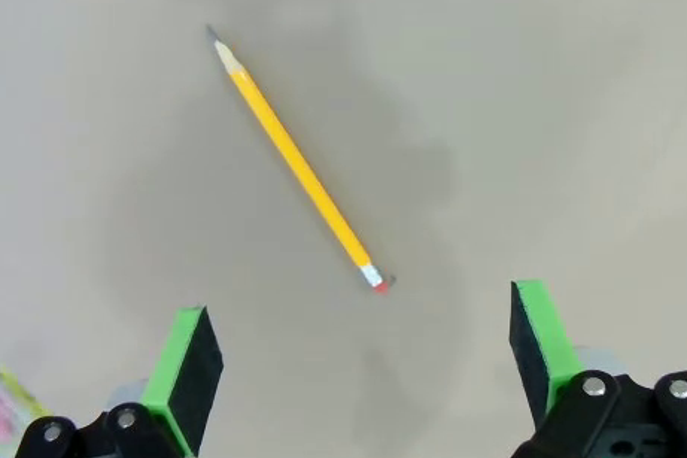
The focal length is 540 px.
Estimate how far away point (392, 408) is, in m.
0.309
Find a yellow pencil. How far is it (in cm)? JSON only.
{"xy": [237, 72], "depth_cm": 25.3}
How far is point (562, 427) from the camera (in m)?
0.083
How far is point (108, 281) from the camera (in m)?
0.278
